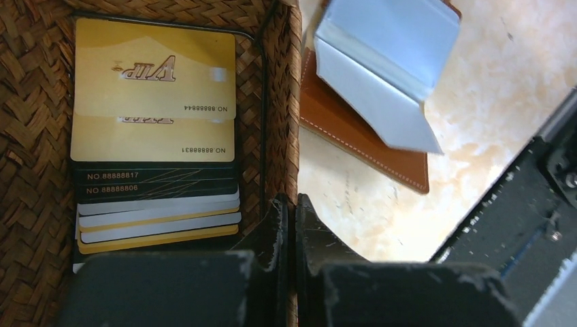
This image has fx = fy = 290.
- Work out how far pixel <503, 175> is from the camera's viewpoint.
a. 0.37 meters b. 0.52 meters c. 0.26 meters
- c
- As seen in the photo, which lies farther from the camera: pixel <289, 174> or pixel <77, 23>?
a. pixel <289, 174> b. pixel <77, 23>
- b
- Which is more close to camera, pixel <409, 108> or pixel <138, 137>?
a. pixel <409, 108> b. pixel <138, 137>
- b
